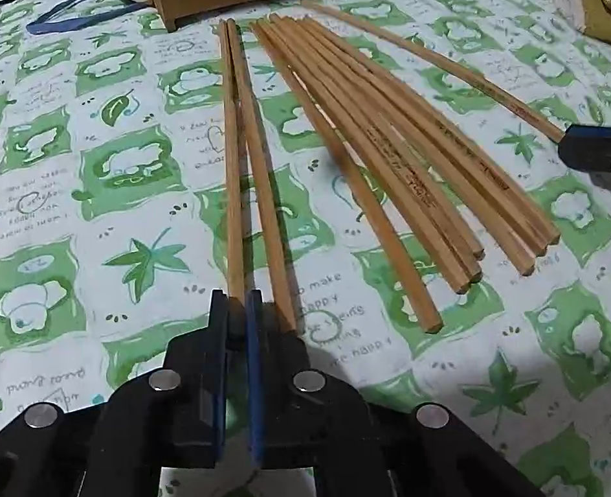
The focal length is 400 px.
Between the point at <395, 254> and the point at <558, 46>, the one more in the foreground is the point at <395, 254>.
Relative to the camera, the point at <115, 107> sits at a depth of 18 centimetres.
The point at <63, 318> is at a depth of 12 centimetres.
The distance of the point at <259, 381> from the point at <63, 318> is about 9 centimetres.
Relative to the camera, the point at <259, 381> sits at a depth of 8 centimetres.
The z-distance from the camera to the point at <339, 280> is 14 centimetres.
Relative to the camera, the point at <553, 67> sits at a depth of 23 centimetres.
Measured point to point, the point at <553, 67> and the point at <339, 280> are 24 centimetres apart.
